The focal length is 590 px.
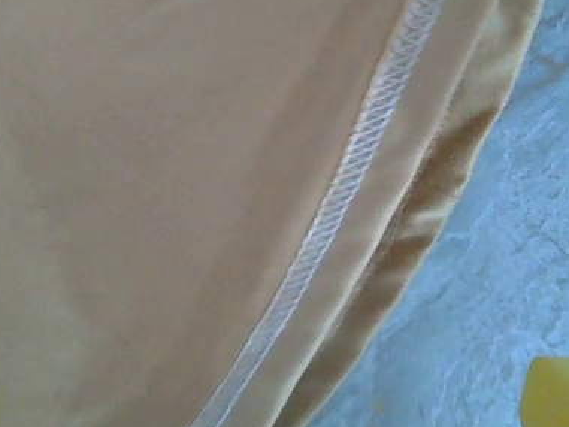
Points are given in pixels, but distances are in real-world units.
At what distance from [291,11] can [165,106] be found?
59 mm

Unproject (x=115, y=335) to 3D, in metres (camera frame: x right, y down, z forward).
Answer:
(-0.050, 0.036, 0.172)

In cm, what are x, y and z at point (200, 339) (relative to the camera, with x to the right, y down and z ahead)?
(-2.4, 3.6, 17.1)

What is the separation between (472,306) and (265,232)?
6.4 centimetres

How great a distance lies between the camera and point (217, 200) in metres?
0.185

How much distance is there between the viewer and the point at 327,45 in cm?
20.4

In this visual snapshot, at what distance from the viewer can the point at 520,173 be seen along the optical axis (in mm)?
188

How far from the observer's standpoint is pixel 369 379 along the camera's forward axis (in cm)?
16.8

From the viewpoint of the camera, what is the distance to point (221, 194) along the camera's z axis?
186 mm

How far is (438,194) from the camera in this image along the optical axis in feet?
0.609

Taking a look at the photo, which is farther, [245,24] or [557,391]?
[245,24]

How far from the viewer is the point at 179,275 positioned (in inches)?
6.99

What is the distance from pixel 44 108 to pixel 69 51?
24mm

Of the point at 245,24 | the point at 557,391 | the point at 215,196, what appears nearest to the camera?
the point at 557,391

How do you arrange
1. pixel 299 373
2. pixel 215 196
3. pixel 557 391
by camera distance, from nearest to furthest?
pixel 557 391, pixel 299 373, pixel 215 196

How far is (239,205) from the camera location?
185 millimetres

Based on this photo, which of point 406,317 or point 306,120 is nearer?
point 406,317

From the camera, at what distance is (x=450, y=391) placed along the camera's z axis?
0.167 meters

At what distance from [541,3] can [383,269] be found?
0.367ft

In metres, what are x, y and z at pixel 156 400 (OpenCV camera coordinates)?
(-0.036, 0.052, 0.166)

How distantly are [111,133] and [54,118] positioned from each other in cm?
2.2

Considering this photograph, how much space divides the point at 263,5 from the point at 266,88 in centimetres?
3.6

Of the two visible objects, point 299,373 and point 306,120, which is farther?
point 306,120
